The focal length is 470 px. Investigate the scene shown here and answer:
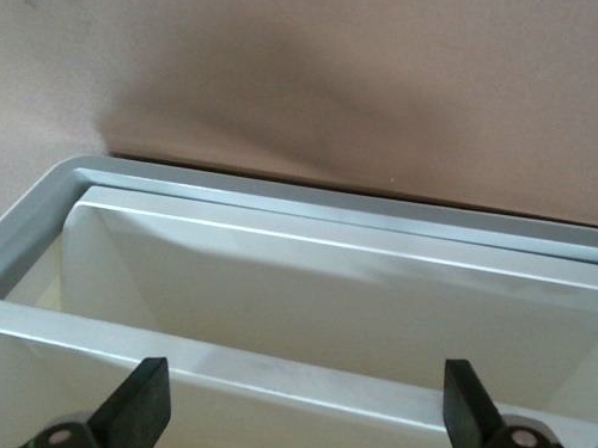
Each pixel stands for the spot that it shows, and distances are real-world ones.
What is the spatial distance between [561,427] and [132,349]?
0.14m

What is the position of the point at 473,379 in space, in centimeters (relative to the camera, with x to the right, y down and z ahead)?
(5.0, 4.5, 13.1)

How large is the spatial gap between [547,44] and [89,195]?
20.0cm

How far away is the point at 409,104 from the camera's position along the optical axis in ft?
0.56

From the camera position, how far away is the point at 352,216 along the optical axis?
20.1cm

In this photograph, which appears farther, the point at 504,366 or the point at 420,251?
the point at 504,366

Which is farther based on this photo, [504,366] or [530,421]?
[504,366]

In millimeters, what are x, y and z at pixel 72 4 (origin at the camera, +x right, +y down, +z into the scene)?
(-86, -84, 181)

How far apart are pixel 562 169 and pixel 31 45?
22.4cm

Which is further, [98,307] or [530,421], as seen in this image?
[98,307]

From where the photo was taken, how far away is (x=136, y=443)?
0.439 feet

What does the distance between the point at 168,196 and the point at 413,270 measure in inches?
4.62

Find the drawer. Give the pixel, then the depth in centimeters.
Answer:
[355, 278], 21.4 centimeters

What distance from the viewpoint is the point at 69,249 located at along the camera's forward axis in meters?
0.22

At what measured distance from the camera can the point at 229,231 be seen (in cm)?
21.2

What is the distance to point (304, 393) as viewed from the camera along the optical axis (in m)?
0.15

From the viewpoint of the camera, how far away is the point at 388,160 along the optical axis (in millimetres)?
192

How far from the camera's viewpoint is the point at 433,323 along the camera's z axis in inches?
8.72
